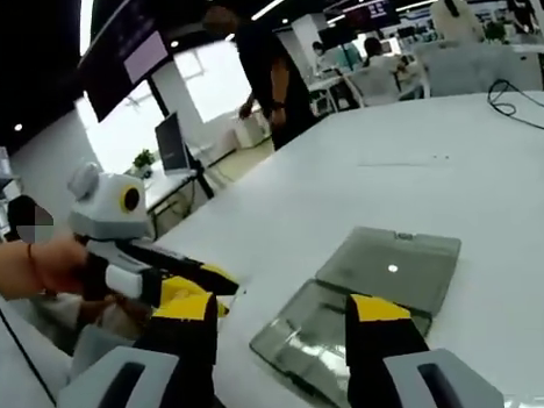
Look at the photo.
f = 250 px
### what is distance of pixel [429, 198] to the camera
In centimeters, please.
Approximately 37.2 cm.

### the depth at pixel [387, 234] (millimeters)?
Approximately 317 mm.

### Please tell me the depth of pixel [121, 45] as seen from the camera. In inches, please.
Approximately 26.3 in.

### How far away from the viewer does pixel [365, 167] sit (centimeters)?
Approximately 57.5 cm.

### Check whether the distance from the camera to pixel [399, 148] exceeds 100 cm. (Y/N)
N.

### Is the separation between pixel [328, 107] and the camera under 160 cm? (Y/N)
N.

